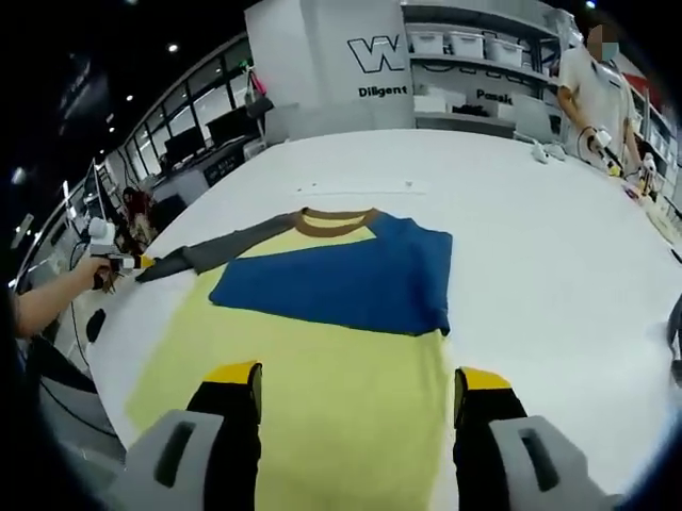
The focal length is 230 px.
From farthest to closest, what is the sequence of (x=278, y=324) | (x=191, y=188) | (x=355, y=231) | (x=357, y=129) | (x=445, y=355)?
(x=191, y=188)
(x=357, y=129)
(x=355, y=231)
(x=278, y=324)
(x=445, y=355)

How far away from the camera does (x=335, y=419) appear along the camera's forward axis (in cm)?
14.7

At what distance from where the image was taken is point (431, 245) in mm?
256

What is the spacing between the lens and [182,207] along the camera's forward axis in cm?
186.1

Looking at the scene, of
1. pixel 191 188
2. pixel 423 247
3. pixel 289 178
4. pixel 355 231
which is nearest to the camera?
pixel 423 247

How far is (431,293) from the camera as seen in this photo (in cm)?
20.4

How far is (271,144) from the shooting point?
2022mm

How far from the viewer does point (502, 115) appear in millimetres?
1316

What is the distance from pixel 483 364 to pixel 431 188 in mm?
319

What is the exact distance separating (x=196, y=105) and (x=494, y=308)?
4.76m

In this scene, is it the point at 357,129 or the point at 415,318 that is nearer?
the point at 415,318

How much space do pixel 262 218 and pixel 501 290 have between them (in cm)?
40.3

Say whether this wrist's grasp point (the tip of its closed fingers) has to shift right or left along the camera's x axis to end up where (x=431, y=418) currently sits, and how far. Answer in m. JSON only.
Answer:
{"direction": "right", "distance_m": 0.048}

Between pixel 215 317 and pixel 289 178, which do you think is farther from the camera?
pixel 289 178

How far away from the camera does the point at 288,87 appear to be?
178.2cm

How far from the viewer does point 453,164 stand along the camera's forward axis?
0.46m

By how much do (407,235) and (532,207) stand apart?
26.9cm

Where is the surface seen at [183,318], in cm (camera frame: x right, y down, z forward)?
(-23.7, 7.3, 24.2)

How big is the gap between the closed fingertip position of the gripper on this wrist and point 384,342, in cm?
6.7

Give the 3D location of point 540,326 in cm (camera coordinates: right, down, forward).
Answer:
(19.0, 6.0, 16.4)

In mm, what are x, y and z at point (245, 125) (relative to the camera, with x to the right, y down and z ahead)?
(-1308, -1723, 2096)

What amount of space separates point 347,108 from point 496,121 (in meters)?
1.37

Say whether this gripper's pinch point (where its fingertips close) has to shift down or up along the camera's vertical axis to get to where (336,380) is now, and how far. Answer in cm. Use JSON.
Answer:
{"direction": "down", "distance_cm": 4.1}

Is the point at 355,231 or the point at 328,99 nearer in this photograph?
the point at 355,231

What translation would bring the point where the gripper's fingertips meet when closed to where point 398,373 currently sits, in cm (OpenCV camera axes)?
(2.5, 3.2, 4.1)

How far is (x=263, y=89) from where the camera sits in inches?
69.68

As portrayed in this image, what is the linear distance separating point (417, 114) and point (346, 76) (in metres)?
1.06
